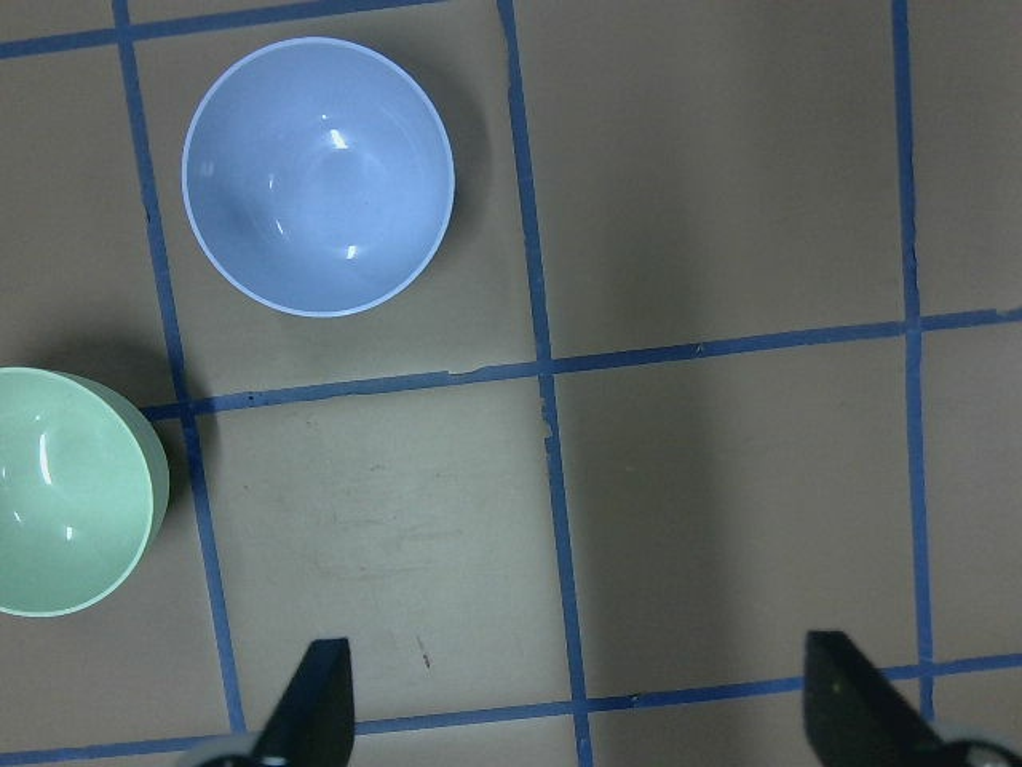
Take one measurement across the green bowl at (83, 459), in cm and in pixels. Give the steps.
Physical size ≈ 13.7 cm
Opposite edges: (84, 379), (84, 608)
Apparent size = 608 - 379 = 229 px
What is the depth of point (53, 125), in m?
0.472
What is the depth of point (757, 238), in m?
0.476
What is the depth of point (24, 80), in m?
0.469
